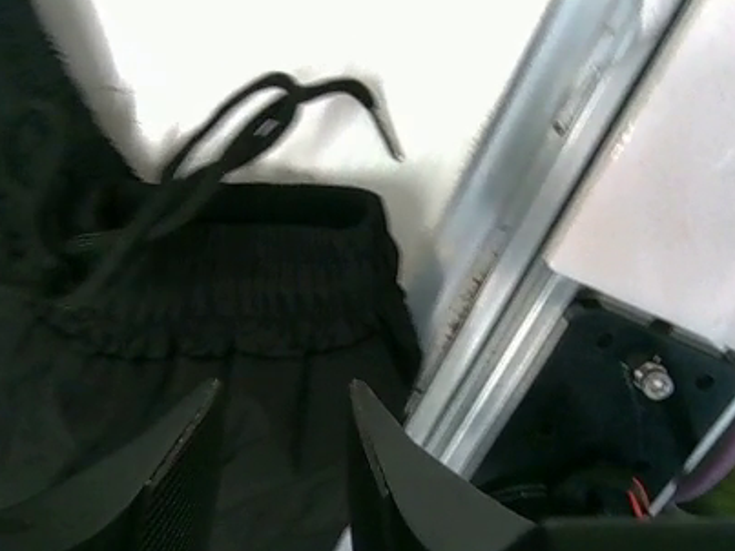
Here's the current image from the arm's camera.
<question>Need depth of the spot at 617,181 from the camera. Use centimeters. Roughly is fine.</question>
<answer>24 centimeters</answer>
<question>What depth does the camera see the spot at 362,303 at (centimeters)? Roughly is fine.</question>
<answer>22 centimeters</answer>
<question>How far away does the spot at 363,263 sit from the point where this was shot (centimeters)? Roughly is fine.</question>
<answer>22 centimeters</answer>
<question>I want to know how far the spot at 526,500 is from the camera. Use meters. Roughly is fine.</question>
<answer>0.26 meters</answer>
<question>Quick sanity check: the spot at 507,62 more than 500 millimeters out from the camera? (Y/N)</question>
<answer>N</answer>
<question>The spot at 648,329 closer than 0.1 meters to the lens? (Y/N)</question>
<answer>N</answer>
